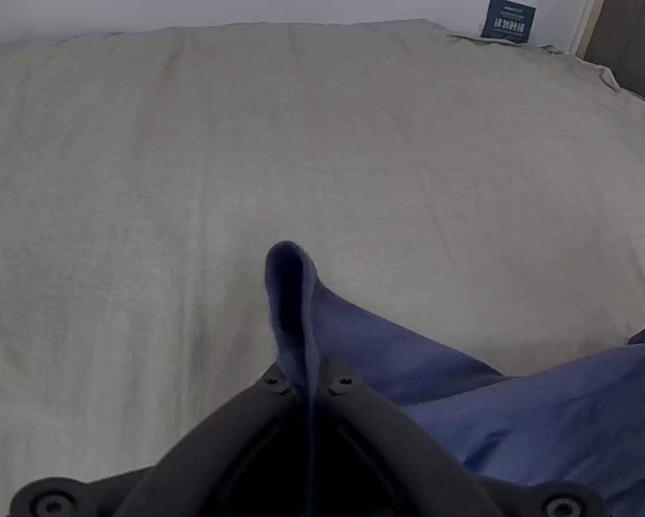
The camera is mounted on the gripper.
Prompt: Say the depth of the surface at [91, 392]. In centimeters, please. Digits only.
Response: 21.7

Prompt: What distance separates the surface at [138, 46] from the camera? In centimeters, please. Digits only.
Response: 57.6

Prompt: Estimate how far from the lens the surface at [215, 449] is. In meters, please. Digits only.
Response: 0.068

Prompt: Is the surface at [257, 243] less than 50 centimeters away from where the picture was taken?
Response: yes

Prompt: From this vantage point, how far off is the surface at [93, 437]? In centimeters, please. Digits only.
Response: 20.0

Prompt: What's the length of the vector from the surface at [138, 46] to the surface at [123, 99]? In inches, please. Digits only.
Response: 9.6

